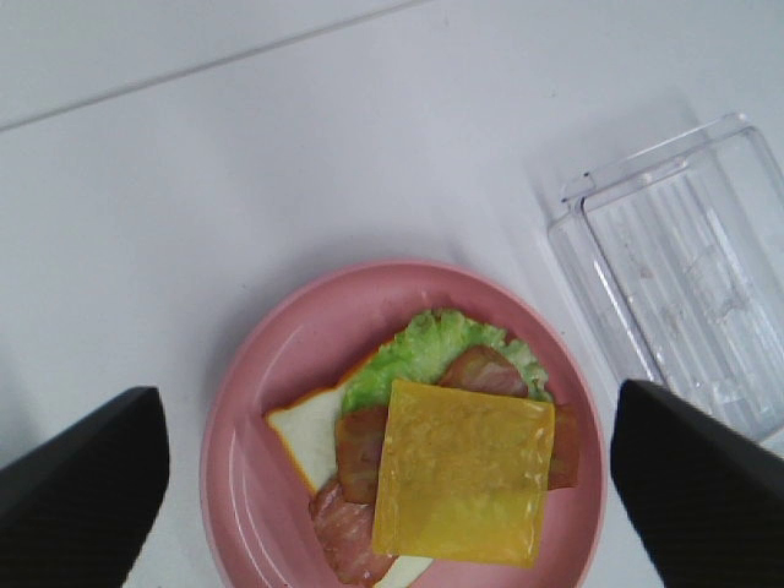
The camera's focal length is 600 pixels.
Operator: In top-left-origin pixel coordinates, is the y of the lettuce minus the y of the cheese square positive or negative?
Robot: negative
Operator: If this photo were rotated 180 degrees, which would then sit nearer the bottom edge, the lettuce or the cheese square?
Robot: the lettuce
